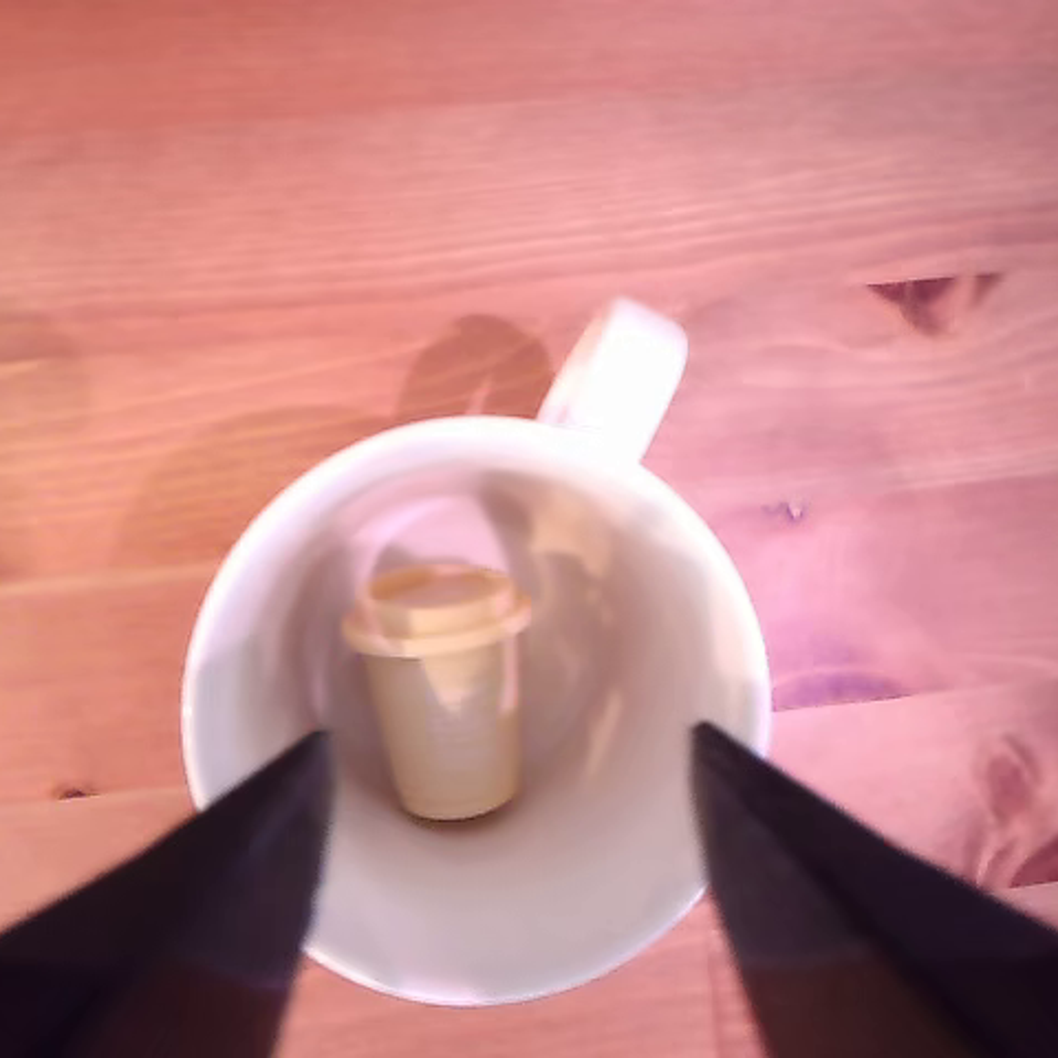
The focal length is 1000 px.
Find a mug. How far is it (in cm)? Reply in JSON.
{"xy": [521, 902], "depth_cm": 15.7}
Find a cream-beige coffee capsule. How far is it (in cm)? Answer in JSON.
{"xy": [433, 629], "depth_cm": 16.9}
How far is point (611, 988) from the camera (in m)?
0.224
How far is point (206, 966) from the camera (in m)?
0.092
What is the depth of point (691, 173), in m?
0.222
